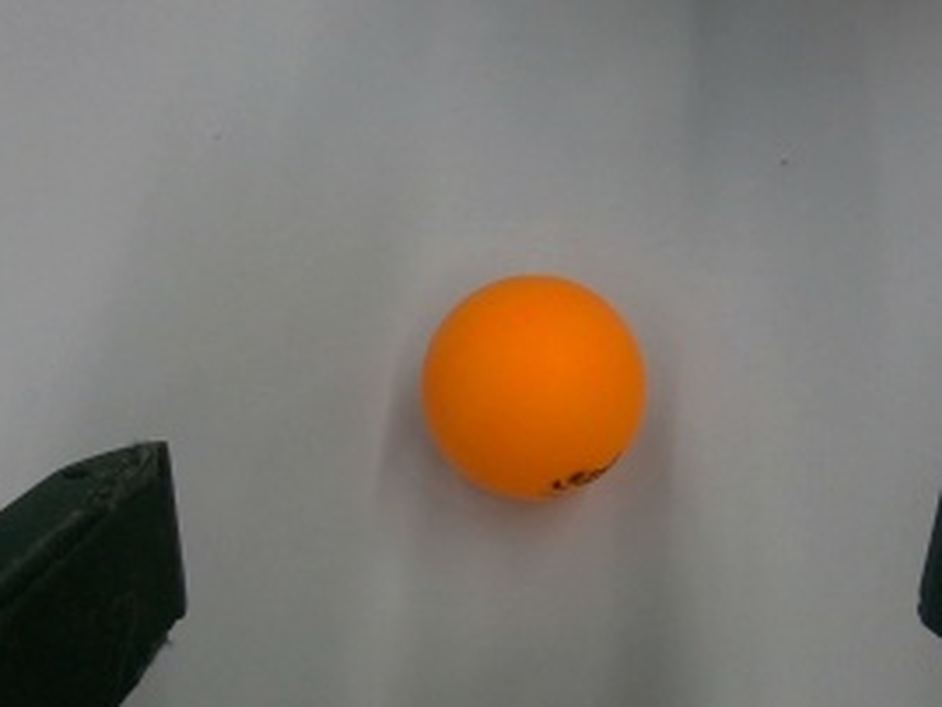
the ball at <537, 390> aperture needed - 3.9 cm
